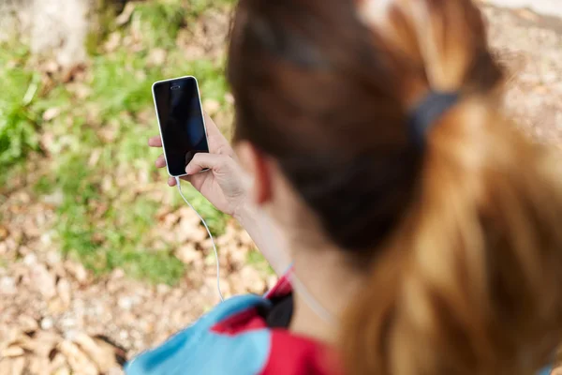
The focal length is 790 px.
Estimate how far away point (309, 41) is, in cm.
56.0
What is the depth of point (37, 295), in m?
1.05
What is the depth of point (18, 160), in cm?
115.8
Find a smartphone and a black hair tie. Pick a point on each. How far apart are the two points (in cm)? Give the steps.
Smartphone: pixel (180, 122), depth ≈ 96.2 cm
Black hair tie: pixel (430, 113), depth ≈ 55.0 cm
Difference across the image ≈ 22.9 cm
Depth difference = 96.2 - 55.0 = 41.2 cm
Total distance = √(difference across the image² + depth difference²) = √(22.9² + 41.2²) = 47.1 cm
